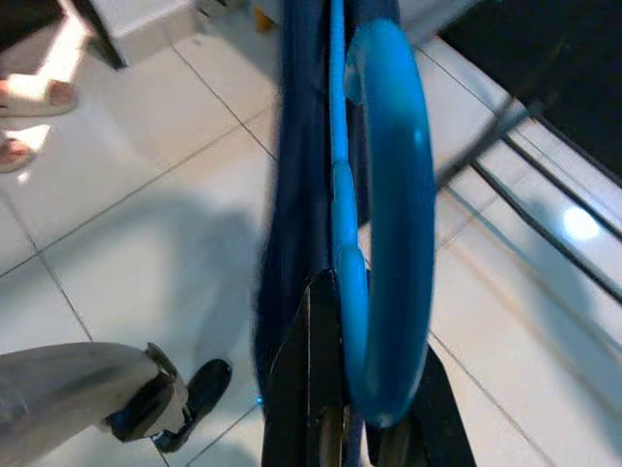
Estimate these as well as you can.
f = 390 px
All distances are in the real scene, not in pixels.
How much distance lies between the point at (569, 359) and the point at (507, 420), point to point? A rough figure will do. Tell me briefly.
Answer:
About 19 cm, straight-line.
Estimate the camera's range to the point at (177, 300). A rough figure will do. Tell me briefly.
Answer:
84 cm, roughly.
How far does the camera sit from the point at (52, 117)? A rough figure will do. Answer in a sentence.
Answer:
It's about 98 cm away.
